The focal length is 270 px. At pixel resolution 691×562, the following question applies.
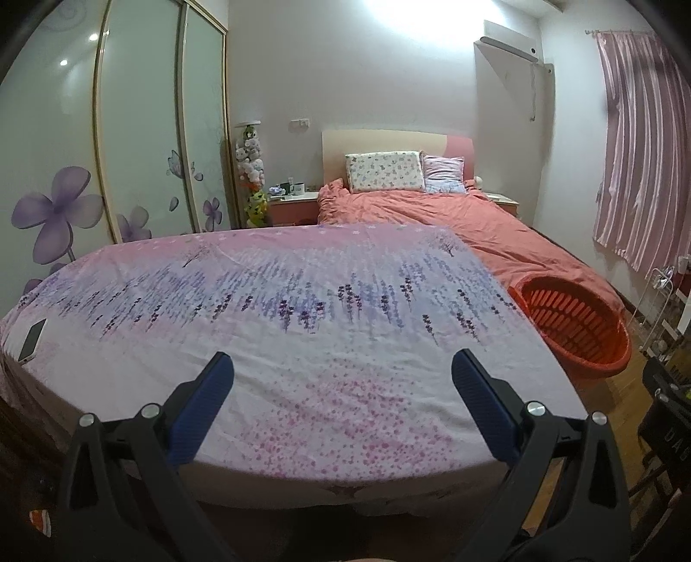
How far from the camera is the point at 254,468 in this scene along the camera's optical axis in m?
0.174

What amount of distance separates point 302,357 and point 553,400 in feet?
0.979

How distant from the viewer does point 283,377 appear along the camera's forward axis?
0.267 m

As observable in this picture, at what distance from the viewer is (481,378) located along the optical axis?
0.289 feet

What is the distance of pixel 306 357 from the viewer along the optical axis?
0.292m

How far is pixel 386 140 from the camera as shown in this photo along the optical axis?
218.1 cm

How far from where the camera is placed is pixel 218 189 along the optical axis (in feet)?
6.621

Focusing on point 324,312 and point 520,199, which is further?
point 520,199

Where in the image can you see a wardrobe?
(129, 129)

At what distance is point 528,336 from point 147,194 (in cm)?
164.6

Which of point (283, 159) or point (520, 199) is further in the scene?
point (520, 199)

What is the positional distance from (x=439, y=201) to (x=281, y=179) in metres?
1.461

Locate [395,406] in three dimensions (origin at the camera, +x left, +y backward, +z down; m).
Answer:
(-0.049, -0.234, 0.119)

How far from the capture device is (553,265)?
3.398 feet

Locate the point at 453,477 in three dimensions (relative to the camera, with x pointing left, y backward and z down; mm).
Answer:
(-96, -172, 171)

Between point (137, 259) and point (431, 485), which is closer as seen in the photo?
point (431, 485)

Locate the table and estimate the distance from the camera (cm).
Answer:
(302, 337), 32.1 cm

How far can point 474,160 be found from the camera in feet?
7.769

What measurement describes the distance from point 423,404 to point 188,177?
1886 millimetres

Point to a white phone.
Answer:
(32,340)
